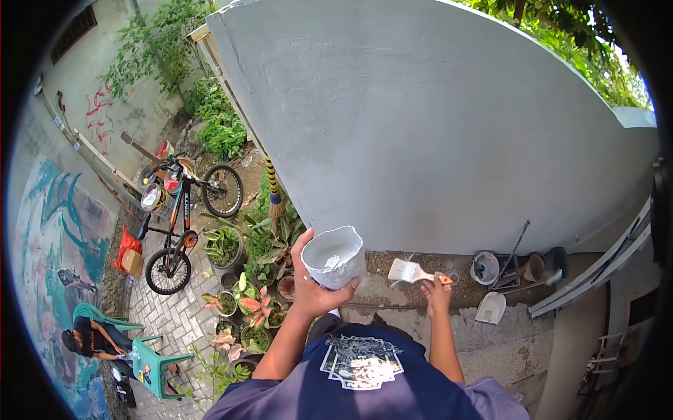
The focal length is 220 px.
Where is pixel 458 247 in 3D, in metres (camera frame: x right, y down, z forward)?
(0.859, 0.249, 1.360)

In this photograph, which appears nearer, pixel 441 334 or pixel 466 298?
pixel 441 334

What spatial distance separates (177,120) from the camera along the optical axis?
231.6 centimetres

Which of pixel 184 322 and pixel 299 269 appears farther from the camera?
pixel 184 322

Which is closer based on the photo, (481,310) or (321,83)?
(321,83)

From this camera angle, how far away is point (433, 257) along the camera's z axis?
152.1 centimetres

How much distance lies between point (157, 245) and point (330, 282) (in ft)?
7.810

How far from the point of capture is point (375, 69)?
1.325 ft

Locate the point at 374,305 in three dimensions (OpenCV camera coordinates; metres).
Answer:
(0.254, 0.650, 1.397)

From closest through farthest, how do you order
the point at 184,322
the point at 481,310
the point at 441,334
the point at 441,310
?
the point at 441,334 → the point at 441,310 → the point at 481,310 → the point at 184,322

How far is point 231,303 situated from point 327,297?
1.466 m

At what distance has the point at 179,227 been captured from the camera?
175.8cm

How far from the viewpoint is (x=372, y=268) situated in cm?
151.0

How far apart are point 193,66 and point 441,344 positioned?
3.729 m

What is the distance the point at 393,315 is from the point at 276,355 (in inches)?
48.31

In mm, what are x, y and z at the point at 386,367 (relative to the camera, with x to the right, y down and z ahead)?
(73, 235, 261)

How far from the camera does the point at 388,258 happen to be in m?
1.547

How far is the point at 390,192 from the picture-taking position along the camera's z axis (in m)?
0.925

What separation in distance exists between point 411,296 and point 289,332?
1282mm

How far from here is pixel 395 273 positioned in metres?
0.639

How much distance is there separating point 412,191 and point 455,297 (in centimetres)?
103.4

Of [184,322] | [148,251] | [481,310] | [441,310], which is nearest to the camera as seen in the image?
[441,310]

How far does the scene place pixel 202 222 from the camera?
184.9 cm
